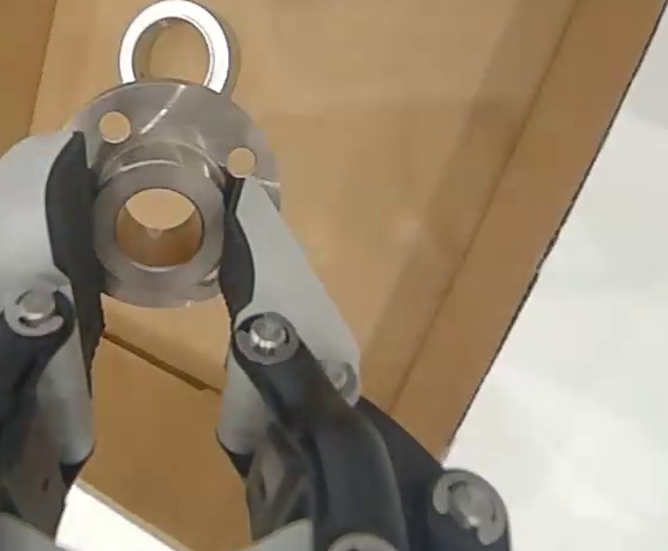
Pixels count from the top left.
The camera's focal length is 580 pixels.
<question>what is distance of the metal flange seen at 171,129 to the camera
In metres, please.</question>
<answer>0.124 metres.</answer>
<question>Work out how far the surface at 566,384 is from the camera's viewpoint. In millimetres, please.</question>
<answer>247 millimetres.</answer>
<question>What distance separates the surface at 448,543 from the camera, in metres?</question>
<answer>0.079 metres.</answer>
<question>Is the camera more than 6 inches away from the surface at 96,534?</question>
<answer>Yep.</answer>
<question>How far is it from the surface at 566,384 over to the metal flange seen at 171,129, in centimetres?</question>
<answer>18.4 centimetres.</answer>
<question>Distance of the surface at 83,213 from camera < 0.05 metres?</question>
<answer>Nope.</answer>
